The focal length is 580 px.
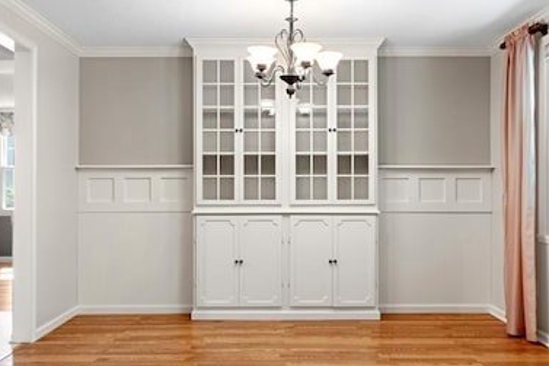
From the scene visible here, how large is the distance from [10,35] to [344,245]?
314 cm

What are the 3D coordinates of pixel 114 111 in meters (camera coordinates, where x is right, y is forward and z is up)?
(-1.52, 5.51, 0.68)

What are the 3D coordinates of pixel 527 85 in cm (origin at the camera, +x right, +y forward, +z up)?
(193, 437, 74)

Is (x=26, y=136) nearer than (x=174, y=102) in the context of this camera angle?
Yes

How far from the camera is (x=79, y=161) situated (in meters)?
5.50

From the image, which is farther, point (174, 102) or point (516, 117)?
point (174, 102)

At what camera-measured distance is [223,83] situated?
17.3 ft

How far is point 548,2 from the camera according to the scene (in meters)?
4.12

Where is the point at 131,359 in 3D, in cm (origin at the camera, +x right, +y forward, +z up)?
(-98, 394, -121)

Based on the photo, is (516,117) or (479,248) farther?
(479,248)

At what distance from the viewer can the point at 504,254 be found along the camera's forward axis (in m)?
4.79

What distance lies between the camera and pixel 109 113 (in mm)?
5507

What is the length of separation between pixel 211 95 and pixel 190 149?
58 centimetres

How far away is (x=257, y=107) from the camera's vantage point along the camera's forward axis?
5.26 meters

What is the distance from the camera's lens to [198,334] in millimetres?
4611

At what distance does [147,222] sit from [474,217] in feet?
10.2

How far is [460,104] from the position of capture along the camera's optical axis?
5.47m

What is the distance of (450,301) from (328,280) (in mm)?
1230

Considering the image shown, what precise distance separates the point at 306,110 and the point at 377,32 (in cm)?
91

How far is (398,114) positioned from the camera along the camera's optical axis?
550 centimetres

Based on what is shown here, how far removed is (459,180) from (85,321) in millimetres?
3678
